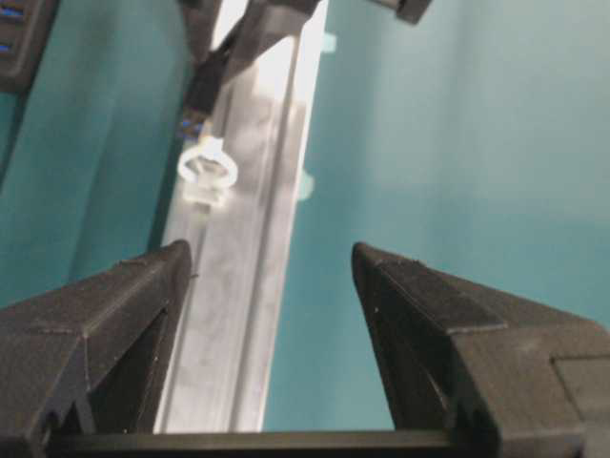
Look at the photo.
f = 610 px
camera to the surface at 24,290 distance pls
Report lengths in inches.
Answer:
Close to 11.5 in.
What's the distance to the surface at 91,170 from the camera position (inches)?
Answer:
Depth: 12.4 in.
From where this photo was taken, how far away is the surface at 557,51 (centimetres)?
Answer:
I'd estimate 38.6 cm.
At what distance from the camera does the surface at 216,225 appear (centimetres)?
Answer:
Roughly 29.4 cm from the viewpoint.
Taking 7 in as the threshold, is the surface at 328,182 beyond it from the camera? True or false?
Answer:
true
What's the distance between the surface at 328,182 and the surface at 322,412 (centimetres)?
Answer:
Approximately 12.1 cm.
